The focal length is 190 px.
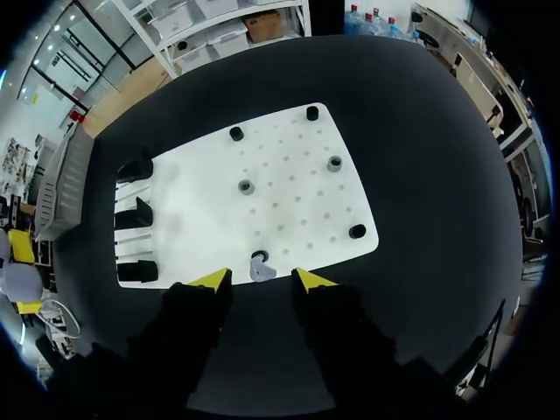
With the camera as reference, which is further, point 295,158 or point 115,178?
point 115,178

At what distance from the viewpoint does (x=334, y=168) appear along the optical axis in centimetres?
14.9

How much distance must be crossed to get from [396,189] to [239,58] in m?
0.298

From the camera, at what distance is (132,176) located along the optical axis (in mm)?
171

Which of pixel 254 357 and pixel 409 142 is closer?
pixel 254 357

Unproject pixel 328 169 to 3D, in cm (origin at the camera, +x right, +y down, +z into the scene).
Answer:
(5.3, -3.1, 15.6)

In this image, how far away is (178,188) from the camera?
7.05 inches

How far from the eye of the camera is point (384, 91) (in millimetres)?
172

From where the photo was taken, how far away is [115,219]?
15.9cm

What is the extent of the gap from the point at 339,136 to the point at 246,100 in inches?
4.77

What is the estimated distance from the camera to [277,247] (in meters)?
0.148

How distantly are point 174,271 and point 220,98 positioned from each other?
216 mm

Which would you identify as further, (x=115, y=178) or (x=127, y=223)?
(x=115, y=178)

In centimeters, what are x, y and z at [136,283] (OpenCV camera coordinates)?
(-15.6, 9.5, 16.3)

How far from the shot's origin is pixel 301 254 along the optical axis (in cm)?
14.3

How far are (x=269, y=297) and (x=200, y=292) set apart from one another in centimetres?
8.1

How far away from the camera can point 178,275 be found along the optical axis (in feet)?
0.515

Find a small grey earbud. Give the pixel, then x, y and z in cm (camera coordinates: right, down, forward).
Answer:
(261, 270), at (-0.5, 4.3, 11.5)
